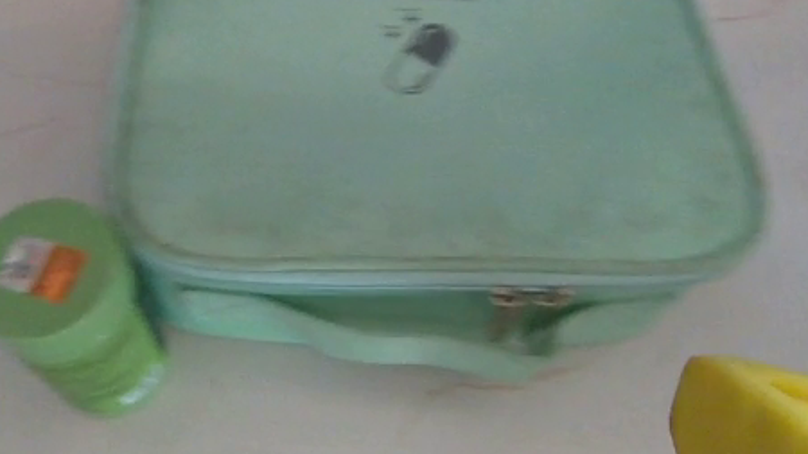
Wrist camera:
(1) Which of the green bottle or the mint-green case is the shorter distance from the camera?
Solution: The green bottle
